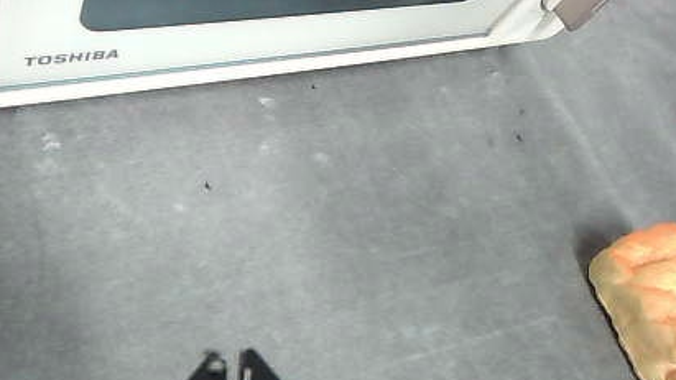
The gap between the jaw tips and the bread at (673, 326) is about 0.339 metres.
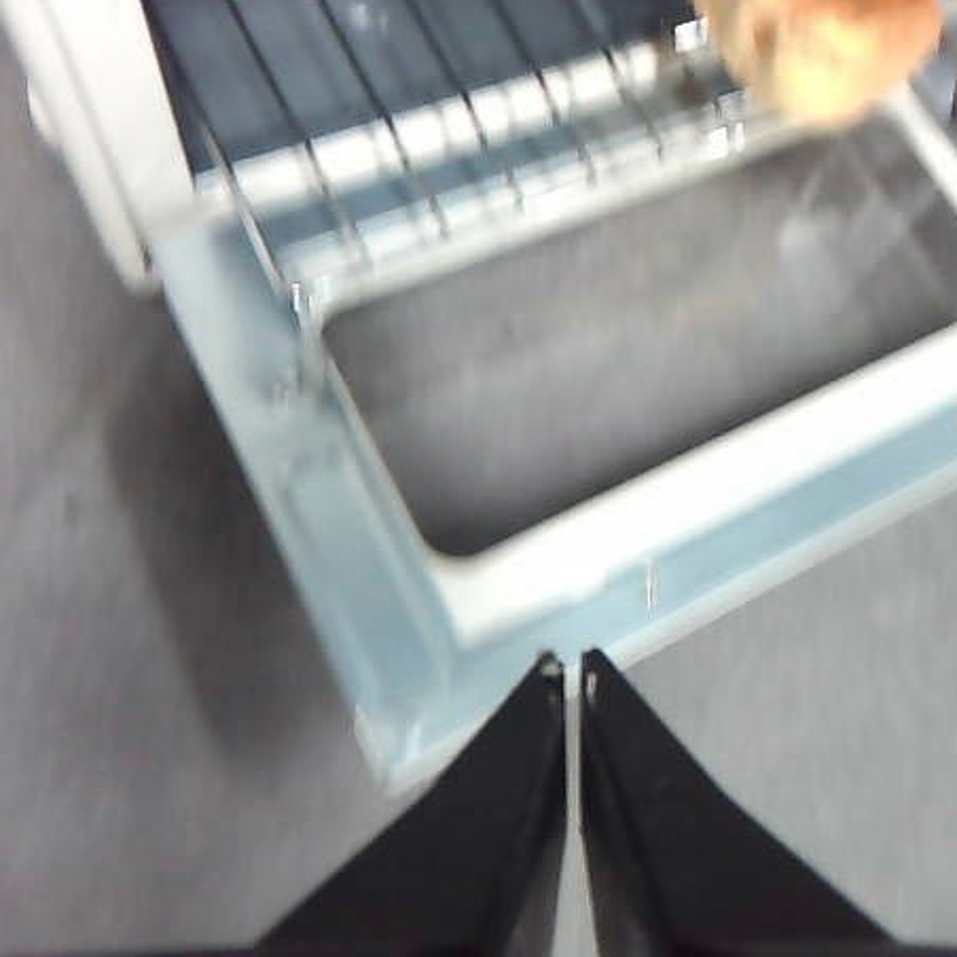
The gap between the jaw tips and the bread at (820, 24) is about 0.198 metres.
